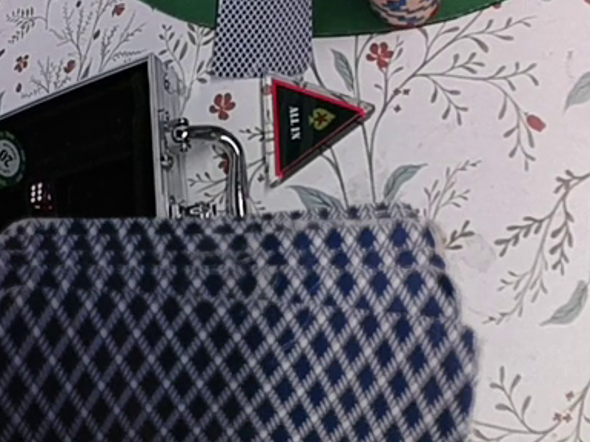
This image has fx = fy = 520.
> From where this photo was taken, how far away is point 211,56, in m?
About 0.309 m
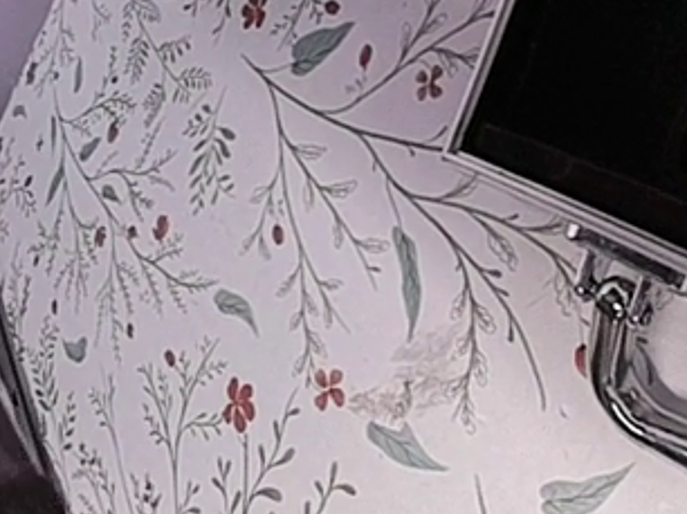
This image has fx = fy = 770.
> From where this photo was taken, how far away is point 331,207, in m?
About 0.262 m
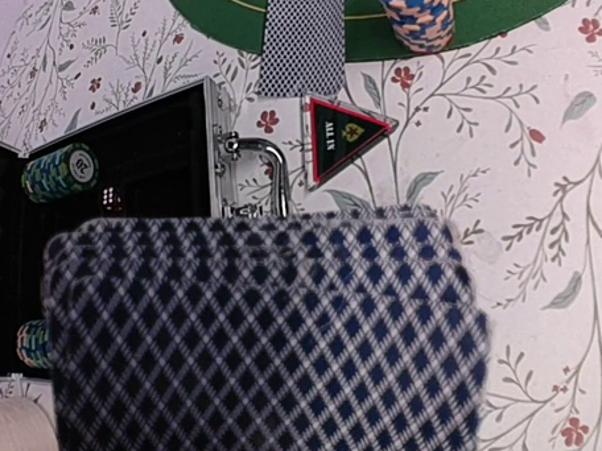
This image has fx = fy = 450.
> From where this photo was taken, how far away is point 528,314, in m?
About 0.220 m
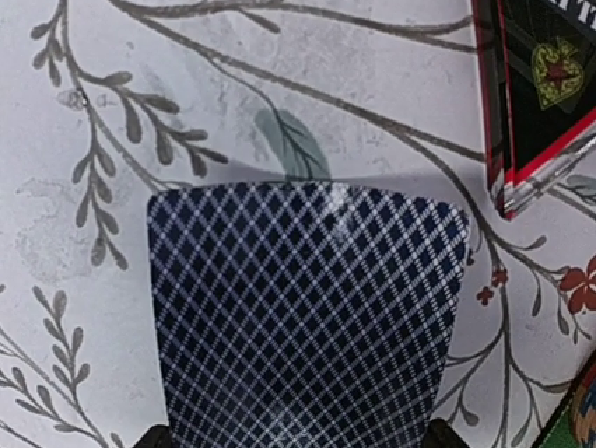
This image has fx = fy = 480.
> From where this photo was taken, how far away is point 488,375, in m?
About 0.101 m
